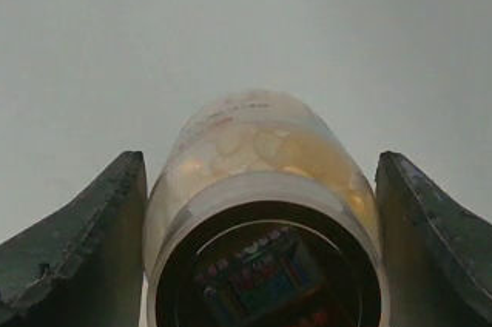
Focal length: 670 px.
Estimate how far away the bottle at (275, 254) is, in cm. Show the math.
True size: about 3.9 cm
Opposite edges: (145, 272), (377, 240)
Size in the image = sqrt((377 - 145)^2 + (272 - 240)^2) = 234 px
Depth = focal length * true size / size in the image = 670 * 3.9 / 234 = 11.2 cm
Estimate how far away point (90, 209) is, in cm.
10.8
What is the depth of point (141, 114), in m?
0.339
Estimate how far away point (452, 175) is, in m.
0.296
